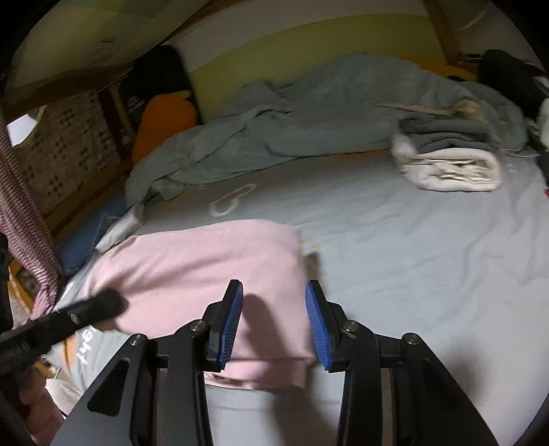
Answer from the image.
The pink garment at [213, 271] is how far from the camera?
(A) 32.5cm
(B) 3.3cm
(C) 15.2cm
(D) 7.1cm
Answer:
C
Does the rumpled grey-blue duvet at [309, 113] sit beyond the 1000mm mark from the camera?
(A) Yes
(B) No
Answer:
B
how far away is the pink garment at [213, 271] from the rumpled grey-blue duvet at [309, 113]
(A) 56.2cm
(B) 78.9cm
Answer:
A
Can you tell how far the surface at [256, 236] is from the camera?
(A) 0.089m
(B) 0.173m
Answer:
B
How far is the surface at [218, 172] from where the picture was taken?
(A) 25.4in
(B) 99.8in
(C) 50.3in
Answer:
A
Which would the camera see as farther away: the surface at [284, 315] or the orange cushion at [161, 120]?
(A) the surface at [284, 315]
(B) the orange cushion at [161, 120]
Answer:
B
